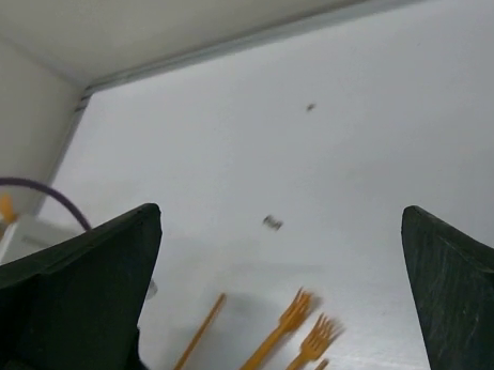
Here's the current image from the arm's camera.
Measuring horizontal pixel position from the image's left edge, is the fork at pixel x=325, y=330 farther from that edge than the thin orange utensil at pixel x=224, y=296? Yes.
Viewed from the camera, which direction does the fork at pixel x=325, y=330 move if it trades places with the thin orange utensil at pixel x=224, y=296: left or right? Left.
